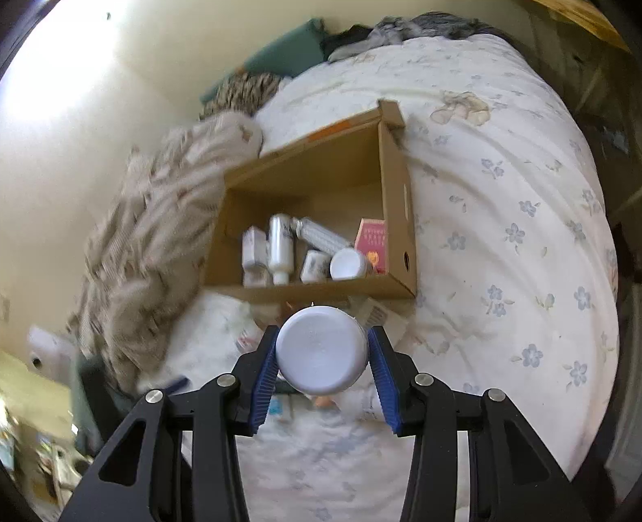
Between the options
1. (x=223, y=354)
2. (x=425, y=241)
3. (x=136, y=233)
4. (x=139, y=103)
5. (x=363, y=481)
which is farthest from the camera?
(x=139, y=103)

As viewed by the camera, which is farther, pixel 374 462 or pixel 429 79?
pixel 429 79

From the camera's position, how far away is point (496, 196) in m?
0.23

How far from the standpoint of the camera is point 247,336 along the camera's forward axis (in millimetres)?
330

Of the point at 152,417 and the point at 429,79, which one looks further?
the point at 429,79

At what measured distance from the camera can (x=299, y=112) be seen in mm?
652

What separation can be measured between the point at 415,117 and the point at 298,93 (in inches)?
22.42

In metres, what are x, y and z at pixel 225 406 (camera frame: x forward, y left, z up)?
(0.065, 0.030, -0.046)

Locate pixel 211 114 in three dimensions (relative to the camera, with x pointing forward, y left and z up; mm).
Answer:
(969, 524, 703)

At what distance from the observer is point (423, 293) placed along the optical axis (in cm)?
25.2

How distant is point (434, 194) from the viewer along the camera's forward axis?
0.29 m

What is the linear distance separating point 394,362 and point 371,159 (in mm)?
282

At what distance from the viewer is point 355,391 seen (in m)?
0.22

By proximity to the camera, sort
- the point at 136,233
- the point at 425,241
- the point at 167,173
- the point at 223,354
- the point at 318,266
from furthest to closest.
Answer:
1. the point at 167,173
2. the point at 136,233
3. the point at 223,354
4. the point at 318,266
5. the point at 425,241

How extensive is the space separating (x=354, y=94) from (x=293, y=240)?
43.5 cm

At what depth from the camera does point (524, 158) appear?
0.22 m

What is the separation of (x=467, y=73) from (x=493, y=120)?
20.5 centimetres

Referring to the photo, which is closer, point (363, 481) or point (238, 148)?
point (363, 481)

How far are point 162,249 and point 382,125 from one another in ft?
1.50

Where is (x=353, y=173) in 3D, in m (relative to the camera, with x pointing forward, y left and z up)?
(0.340, -0.046, 0.124)

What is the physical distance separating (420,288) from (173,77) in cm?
177.9

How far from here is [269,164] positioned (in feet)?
1.13

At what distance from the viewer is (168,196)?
0.49 metres
